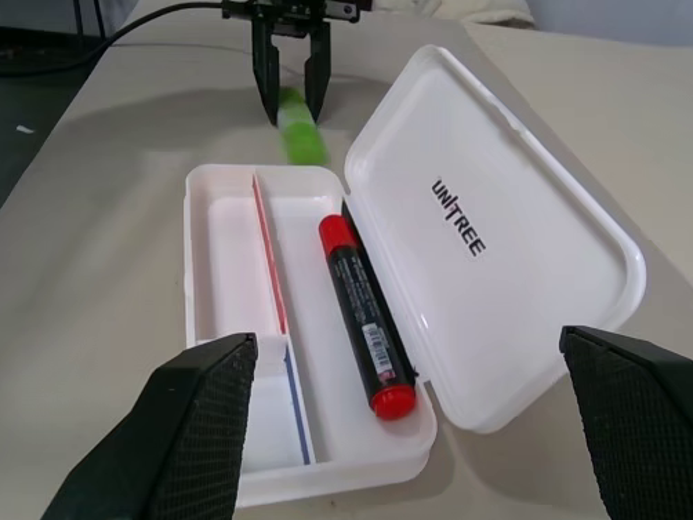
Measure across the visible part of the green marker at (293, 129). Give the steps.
Physical size: about 2.6 cm
Edges: (281, 133), (315, 123)
Apparent size = sqrt((315 - 281)^2 + (133 - 123)^2) = 35 px
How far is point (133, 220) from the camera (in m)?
0.29
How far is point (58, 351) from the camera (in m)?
0.23
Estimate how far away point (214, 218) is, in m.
0.30
